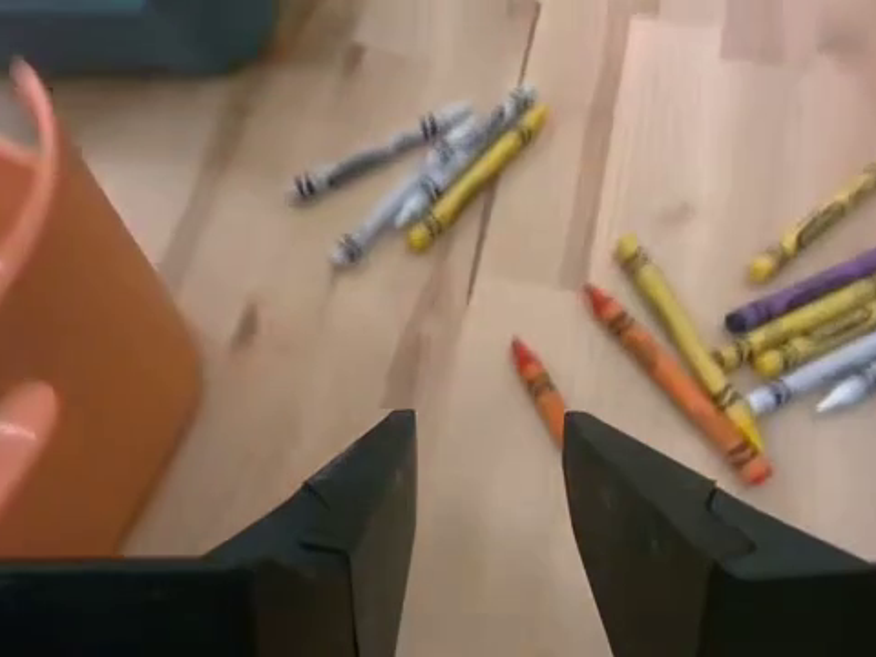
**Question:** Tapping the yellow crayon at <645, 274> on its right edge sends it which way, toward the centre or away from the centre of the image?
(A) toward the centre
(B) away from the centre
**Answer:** (A) toward the centre

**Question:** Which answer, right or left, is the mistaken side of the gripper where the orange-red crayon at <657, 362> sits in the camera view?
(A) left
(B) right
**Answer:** (A) left

